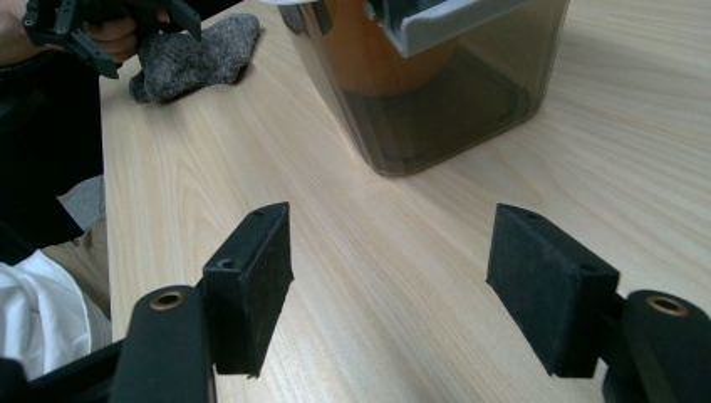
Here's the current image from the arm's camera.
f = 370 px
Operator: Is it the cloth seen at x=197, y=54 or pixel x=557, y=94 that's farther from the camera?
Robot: the cloth seen at x=197, y=54
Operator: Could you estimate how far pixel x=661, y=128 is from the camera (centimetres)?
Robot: 20.3 centimetres
